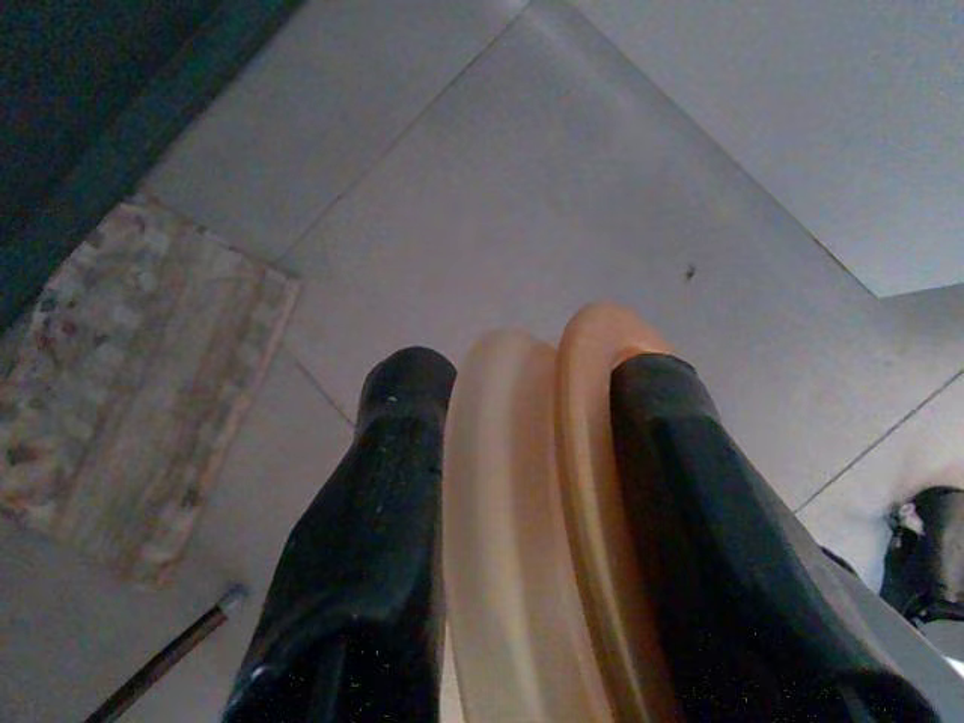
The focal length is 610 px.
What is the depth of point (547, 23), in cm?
65.3
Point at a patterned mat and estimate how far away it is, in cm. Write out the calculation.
Pixel: (137, 392)
Endpoints: (53, 536), (193, 223)
Apparent size = sqrt((193 - 53)^2 + (536 - 223)^2) = 343 px
Actual size ≈ 41.7 cm
Distance from the camera = focal length * actual size / apparent size = 610 * 41.7 / 343 = 74.2 cm
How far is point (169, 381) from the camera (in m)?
0.719
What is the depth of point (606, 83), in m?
0.643
